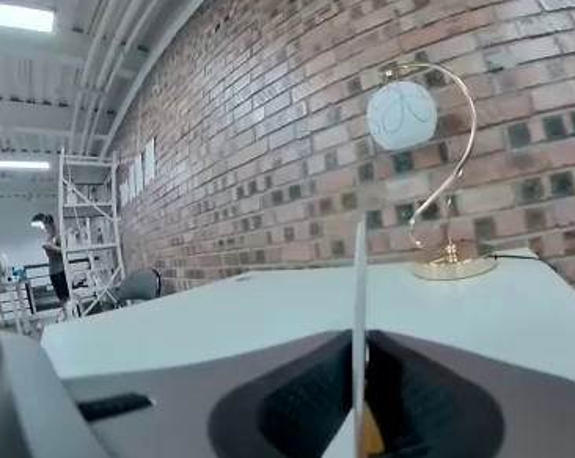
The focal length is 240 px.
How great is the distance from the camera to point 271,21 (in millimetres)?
759

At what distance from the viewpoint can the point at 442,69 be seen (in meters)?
0.384

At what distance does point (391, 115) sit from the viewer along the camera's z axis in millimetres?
339

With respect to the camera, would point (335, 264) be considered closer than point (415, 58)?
No

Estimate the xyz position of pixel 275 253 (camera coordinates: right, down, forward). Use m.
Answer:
(-0.040, 0.081, 0.813)

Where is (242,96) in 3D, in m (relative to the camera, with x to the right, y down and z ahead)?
(-0.199, -0.510, 0.878)

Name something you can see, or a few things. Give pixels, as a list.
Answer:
- card stand (358,325)

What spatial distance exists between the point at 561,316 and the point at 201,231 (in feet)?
4.001

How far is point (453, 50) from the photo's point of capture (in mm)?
362

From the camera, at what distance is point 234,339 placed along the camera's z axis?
293 mm

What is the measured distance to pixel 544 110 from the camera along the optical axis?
0.254m

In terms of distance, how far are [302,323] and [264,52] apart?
0.926 metres

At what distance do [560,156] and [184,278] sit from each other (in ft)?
5.300

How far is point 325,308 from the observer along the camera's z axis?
0.339 meters

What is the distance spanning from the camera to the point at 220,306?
465 mm

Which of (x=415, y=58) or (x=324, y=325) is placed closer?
(x=324, y=325)

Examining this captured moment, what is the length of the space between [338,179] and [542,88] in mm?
544

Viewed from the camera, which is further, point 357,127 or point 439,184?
point 357,127
